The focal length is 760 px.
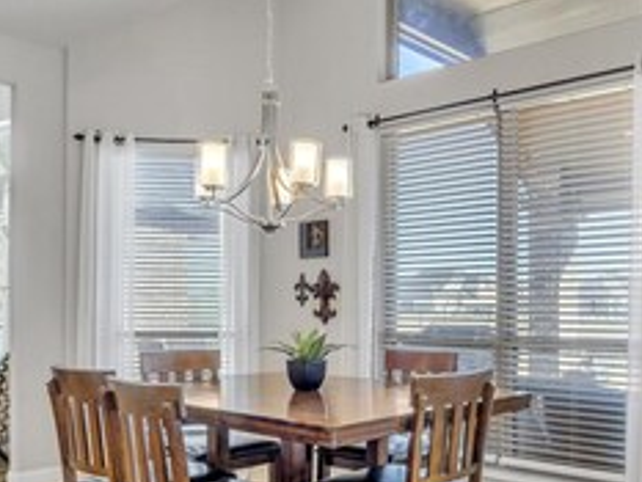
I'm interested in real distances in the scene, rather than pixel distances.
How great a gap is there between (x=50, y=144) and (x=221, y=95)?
3.69ft

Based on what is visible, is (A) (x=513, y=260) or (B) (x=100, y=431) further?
(A) (x=513, y=260)

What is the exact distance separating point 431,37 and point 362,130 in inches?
26.2

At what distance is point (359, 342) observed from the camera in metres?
4.39

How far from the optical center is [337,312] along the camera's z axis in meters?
4.60

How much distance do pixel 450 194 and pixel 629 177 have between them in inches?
41.8

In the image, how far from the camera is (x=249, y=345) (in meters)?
5.06

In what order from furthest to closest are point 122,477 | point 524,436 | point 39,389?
point 39,389 > point 524,436 > point 122,477

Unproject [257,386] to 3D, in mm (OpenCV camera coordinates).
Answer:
(-234, 595, 3048)

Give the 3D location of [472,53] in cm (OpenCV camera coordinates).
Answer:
(86, -101, 417)

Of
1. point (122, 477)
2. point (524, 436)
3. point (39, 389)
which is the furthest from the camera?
point (39, 389)

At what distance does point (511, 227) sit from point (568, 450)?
3.89 ft

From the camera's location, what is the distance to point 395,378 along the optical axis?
10.7 feet

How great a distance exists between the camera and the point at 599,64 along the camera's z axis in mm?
3476

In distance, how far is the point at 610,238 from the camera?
3.47 metres

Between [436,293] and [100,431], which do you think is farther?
[436,293]

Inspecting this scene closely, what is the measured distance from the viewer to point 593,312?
352cm

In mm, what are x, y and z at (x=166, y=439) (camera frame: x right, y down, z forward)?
(-403, 546, 2086)

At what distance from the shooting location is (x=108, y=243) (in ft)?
16.7

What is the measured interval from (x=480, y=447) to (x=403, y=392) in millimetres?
494

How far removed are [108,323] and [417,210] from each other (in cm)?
212

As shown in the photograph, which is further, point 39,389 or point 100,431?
point 39,389

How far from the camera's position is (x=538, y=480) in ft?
11.9
